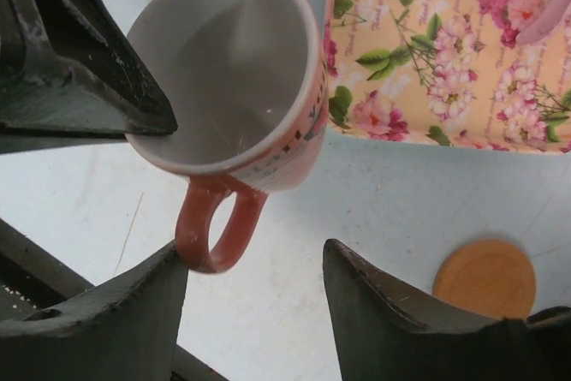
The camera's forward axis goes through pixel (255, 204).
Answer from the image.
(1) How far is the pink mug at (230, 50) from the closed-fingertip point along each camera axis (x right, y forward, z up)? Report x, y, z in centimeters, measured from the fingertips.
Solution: (-0.9, -1.0, 7.7)
